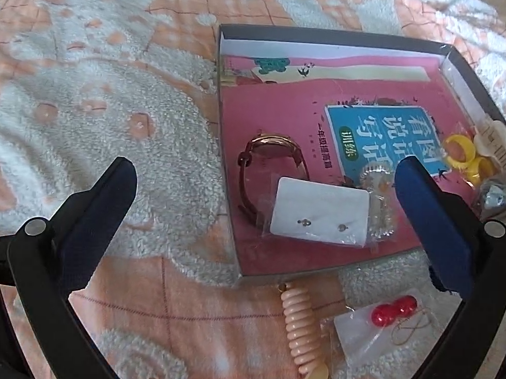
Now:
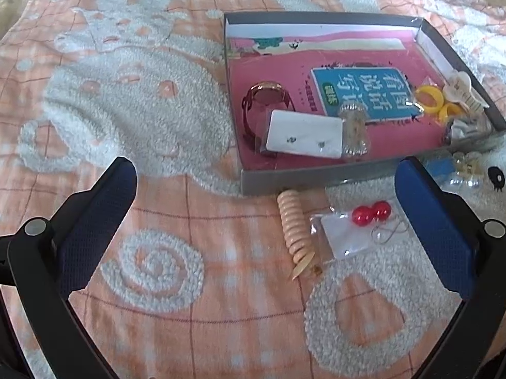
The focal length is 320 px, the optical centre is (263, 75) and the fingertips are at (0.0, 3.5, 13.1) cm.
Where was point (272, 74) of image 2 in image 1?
[277, 113]
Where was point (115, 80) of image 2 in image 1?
[76, 105]
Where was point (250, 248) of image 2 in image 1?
[247, 357]
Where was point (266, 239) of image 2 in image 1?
[266, 346]
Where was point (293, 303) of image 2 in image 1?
out of view
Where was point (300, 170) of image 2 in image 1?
[314, 264]
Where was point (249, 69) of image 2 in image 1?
[247, 103]
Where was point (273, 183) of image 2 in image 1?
[277, 278]
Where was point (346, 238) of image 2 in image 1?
[362, 342]
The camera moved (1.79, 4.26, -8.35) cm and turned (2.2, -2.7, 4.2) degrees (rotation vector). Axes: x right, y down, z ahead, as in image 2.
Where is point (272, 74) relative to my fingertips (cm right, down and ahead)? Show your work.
Match in image 1: (277, 113)
Lens distortion: small
With the camera's turn undone = (277, 113) rotated by (-2.2, 2.7, -4.2) degrees = (295, 124)
Shift in y = 124 - 74 = 50 px
Pixels from centre = 124 - 75 = 49 px
Depth = (focal length * move down - pixels from centre * move ahead) / shift = (320 * 4.26 - 49 * (-8.35)) / 50 = (1363.2 - (-409.15)) / 50 = 1772.35 / 50 = 35.4 cm
Right of the camera = (x - centre x) * depth / focal length = (272 - 263) * 35.4 / 320 = 1.0 cm
Down from the camera = (y - centre y) * depth / focal length = (74 - 75) * 35.4 / 320 = -0.1 cm
From the fingertips = (right, down, depth) - fingertips = (1.0, -0.1, 35.4) - (0.0, 3.5, 13.1) = (1.0, -3.6, 22.3) cm
Between the fingers? no
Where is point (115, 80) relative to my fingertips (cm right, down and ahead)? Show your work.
Match in image 1: (76, 105)
Lens distortion: too large to triangulate
Depth by eye ~ 33.3 cm
Right of the camera ~ -16.8 cm
Down from the camera ~ 0.6 cm
From the fingertips = (right, down, depth) - fingertips = (-16.8, 0.6, 33.3) - (0.0, 3.5, 13.1) = (-16.8, -2.9, 20.2) cm
Between the fingers? no
